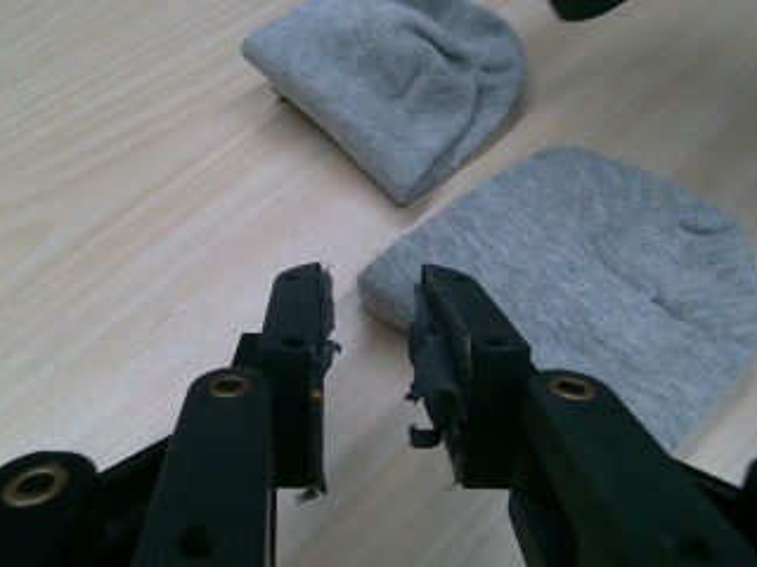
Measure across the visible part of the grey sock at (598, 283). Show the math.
Actual size ≈ 8.2 cm
Edge pixels: (445, 213), (752, 353)
Size in the image = √((752 − 445)² + (353 − 213)²) = 337 px
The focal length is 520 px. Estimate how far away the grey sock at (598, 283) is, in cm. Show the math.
Distance = focal length × actual size / size in the image = 520 × 8.2 / 337 = 12.7 cm
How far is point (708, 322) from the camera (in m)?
0.127
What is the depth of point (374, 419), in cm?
13.4
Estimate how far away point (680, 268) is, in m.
0.137
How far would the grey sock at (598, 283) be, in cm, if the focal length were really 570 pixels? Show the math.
Distance = focal length × actual size / size in the image = 570 × 8.2 / 337 = 13.9 cm
